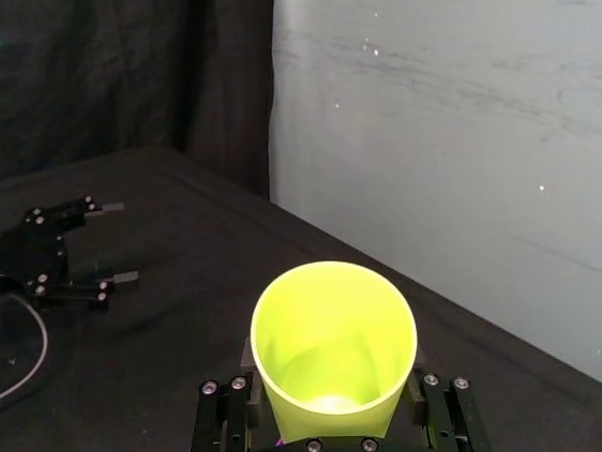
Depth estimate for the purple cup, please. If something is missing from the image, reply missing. missing
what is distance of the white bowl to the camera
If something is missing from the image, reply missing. missing
